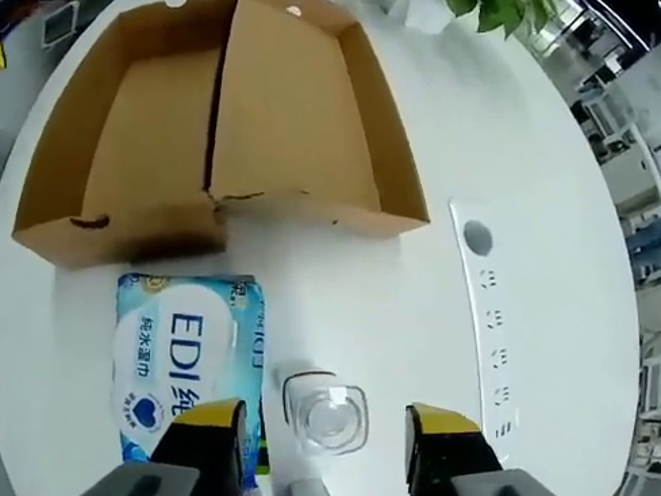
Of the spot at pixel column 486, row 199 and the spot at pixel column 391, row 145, the spot at pixel column 391, row 145 is higher.
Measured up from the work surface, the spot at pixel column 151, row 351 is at 0.066 m.
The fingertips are 0.088 m off the work surface.
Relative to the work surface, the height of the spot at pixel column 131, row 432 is 0.071 m.
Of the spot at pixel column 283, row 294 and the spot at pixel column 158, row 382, the spot at pixel column 158, row 382 is higher.
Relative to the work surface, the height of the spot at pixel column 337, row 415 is 0.117 m.
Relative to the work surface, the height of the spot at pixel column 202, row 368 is 0.064 m.
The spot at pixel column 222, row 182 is 0.088 m above the work surface.
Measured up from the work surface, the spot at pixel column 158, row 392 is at 0.068 m.
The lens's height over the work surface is 0.219 m.
